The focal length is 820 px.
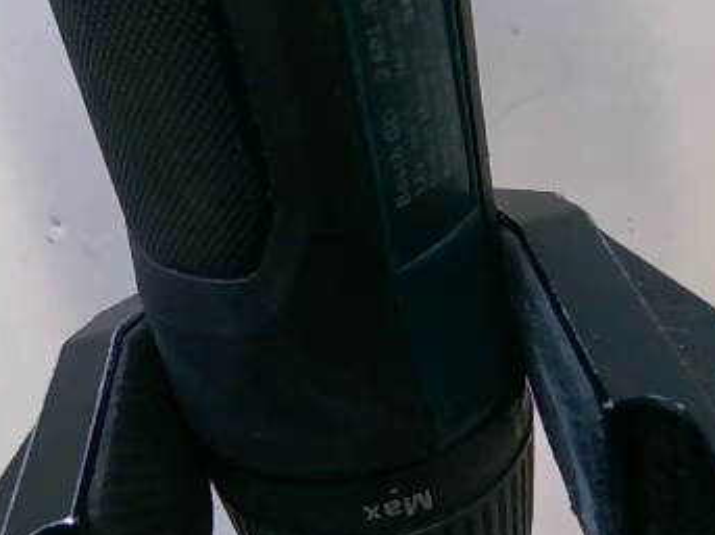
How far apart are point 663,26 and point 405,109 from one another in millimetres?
88

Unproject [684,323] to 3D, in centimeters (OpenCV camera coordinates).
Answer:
(2.6, 0.4, 6.7)

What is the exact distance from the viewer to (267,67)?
0.06 m

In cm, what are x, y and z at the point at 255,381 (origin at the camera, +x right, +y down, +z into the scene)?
(-0.9, 1.0, 7.2)

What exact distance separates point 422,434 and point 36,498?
1.32 inches

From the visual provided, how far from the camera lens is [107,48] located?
0.197 ft

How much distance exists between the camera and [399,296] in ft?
0.23

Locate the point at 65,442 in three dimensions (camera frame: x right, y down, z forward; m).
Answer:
(-0.024, 0.015, 0.066)

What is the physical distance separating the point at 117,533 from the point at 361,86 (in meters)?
0.04

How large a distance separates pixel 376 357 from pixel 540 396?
0.02 meters

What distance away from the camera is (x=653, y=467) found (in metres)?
0.06

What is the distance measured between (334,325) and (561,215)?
0.03 meters

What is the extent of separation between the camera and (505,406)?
8.1 centimetres

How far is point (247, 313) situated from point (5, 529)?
0.083 ft

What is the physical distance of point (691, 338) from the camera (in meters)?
0.07

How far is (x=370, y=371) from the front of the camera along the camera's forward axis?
71mm

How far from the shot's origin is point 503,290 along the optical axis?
7.8 centimetres

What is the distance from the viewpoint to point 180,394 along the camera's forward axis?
0.255 ft
